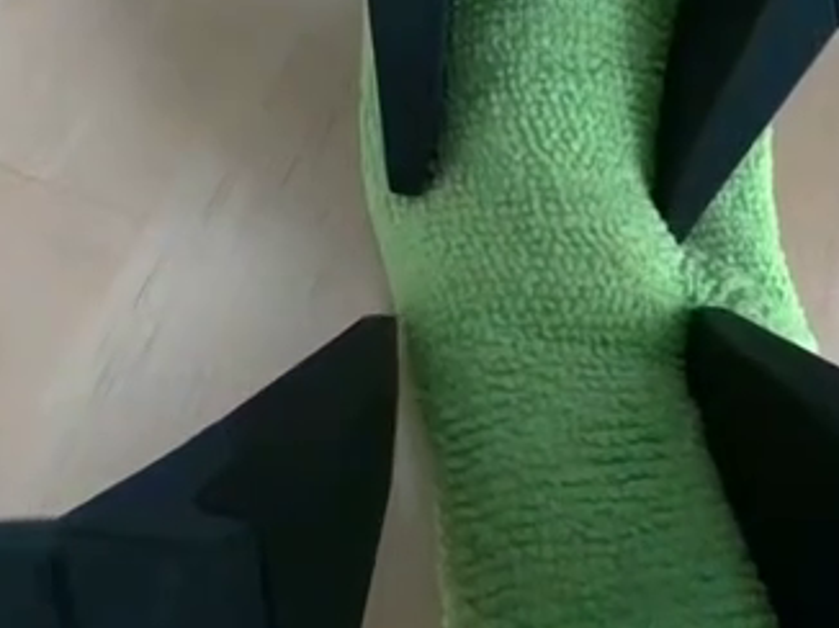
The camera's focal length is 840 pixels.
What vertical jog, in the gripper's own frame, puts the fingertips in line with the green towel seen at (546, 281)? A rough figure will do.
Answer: 1 cm up
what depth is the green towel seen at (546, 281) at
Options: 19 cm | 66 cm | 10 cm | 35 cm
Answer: 10 cm
